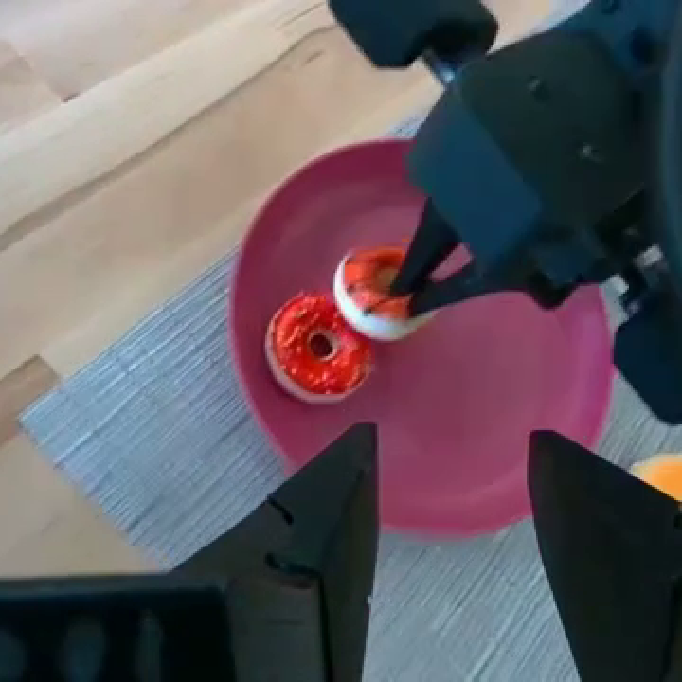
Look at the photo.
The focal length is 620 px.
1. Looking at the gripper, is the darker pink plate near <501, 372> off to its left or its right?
Right
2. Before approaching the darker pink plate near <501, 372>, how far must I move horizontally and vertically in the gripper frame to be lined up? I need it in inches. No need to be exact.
2 in to the right / 3 in down
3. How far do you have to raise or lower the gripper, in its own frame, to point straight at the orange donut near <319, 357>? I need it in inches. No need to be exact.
2 in down
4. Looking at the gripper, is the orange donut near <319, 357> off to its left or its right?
Left
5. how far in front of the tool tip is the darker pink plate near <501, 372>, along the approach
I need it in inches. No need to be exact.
9 in
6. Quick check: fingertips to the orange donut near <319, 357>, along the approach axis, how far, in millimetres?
180 mm
